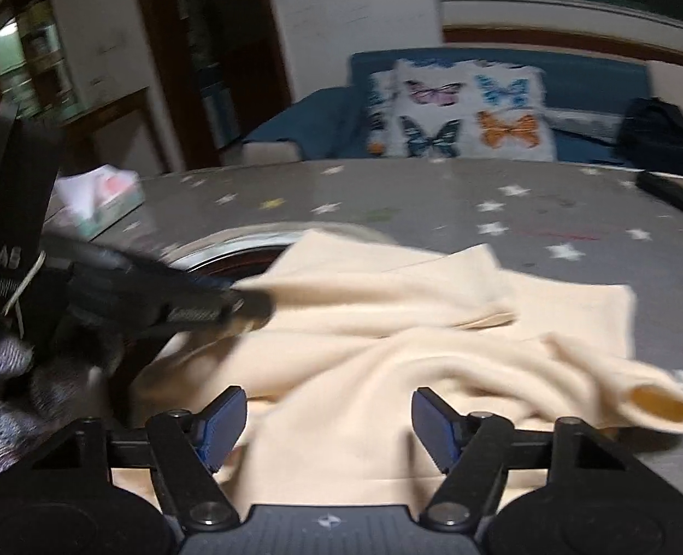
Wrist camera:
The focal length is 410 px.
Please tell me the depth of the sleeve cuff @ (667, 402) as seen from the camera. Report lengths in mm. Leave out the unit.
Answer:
142
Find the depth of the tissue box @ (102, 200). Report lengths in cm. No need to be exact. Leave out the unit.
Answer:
51
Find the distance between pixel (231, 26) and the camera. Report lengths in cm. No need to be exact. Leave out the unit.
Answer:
224
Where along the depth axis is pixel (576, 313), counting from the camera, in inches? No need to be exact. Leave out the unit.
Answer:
9
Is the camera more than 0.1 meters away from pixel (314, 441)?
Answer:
yes
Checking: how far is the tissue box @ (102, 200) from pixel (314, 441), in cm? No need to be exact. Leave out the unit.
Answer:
51
